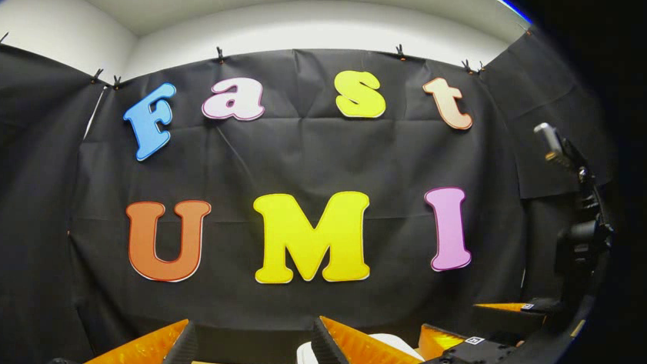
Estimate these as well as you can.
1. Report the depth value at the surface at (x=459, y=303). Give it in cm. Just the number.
61.0
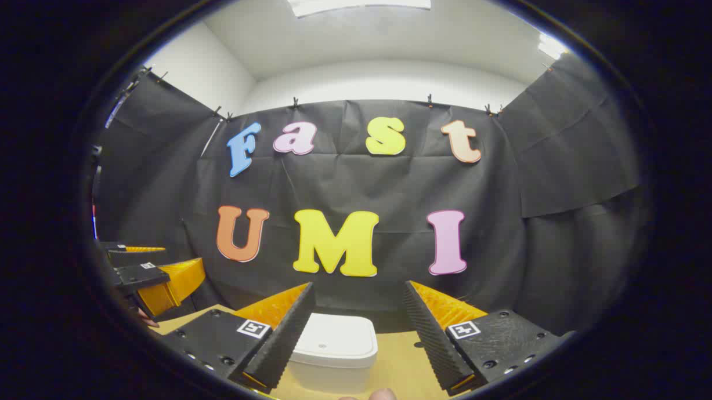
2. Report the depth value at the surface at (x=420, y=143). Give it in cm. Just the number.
85.7
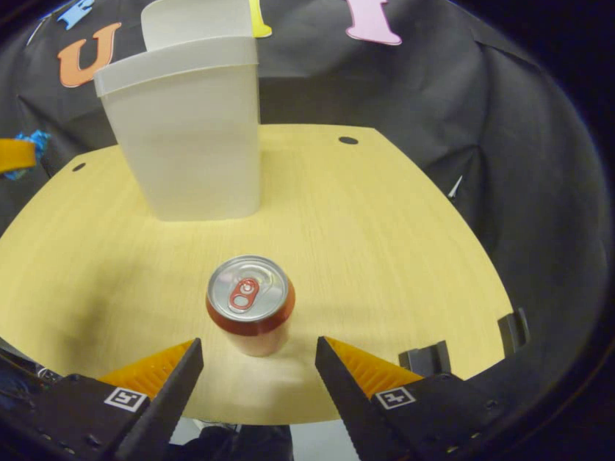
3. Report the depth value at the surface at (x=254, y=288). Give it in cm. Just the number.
13.5
